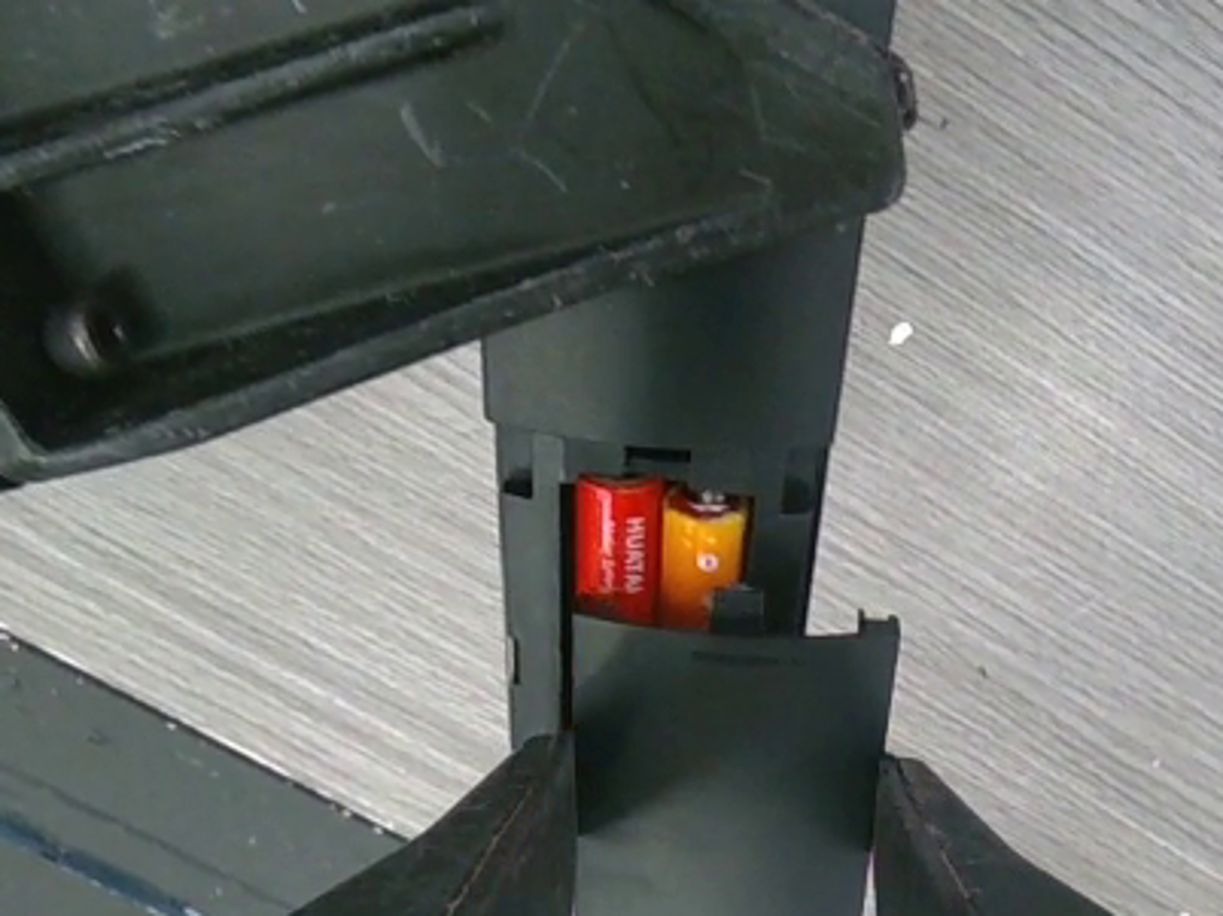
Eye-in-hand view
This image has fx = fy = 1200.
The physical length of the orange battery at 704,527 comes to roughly 16 mm.
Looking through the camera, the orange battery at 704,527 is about 133 mm away.
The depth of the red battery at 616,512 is 132 mm.
